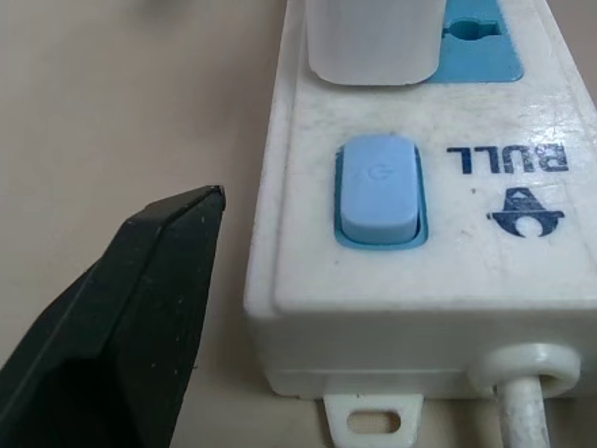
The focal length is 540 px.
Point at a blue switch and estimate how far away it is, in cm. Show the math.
Location: (382, 194)
Edges: (340, 190), (420, 190)
Size in the image = 420 − 340 = 80 px
Physical size ≈ 1.1 cm
Distance = focal length × physical size ÷ size in the image = 540 × 1.1 ÷ 80 = 7.4 cm
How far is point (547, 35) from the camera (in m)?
0.107
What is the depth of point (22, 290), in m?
0.108
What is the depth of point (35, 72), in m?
0.157
